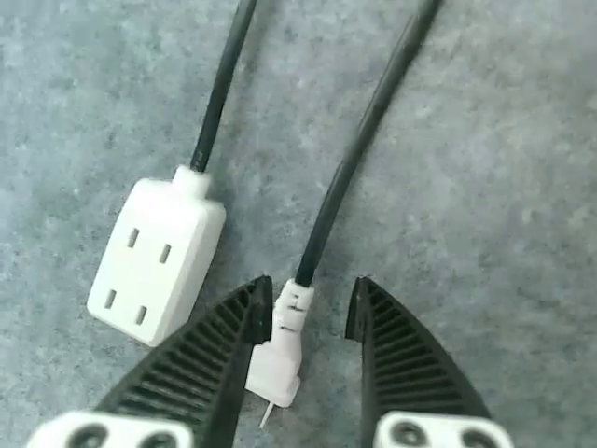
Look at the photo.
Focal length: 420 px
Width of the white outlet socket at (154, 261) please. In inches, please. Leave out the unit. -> 1.3
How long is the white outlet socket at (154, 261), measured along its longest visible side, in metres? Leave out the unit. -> 0.056
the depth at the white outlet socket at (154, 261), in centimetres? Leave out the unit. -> 13.3
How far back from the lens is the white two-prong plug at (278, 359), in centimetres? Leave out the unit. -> 13.4
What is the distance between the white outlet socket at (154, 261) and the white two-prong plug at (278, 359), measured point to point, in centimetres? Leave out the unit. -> 5.0
